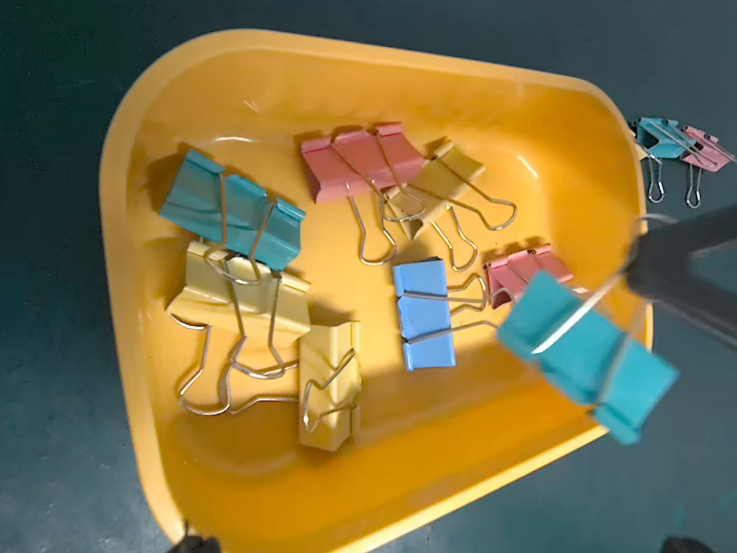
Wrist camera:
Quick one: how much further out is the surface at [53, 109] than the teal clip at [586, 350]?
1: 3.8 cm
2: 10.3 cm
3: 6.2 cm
3
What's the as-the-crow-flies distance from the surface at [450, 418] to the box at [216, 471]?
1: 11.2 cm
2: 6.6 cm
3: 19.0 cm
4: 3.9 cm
1
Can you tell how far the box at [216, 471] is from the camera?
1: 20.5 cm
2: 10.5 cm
1
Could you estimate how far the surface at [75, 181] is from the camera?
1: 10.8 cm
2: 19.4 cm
2
